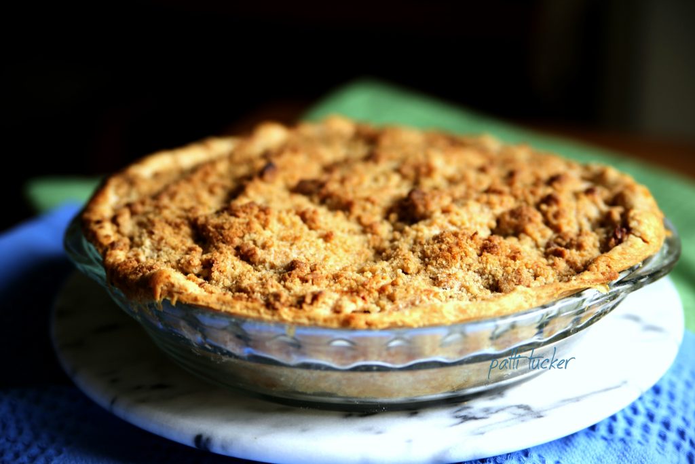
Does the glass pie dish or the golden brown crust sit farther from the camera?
The golden brown crust, by depth.
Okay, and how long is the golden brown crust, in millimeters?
Around 249 mm long.
